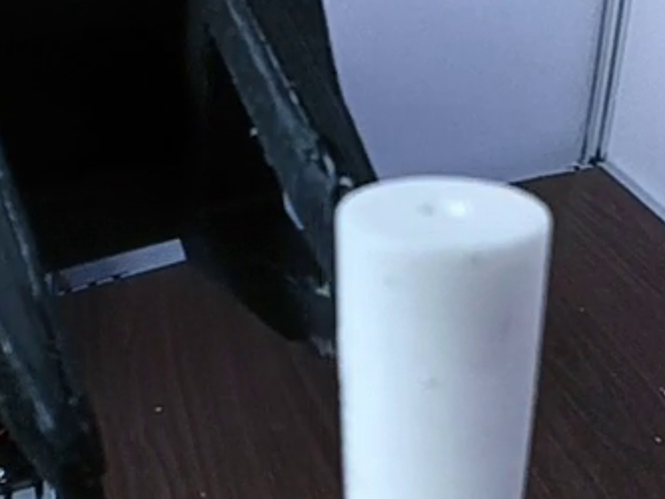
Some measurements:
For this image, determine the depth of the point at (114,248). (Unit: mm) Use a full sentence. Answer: From where the picture was taken, the point at (114,248) is about 135 millimeters away.
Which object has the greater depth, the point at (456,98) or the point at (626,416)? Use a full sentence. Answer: Comparing how far the point at (456,98) and the point at (626,416) are from the camera, the farther is the point at (456,98).
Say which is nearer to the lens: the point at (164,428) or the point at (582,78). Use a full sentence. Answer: Weighing the point at (164,428) against the point at (582,78) for camera distance, the nearer is the point at (164,428).
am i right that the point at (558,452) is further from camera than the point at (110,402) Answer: No.
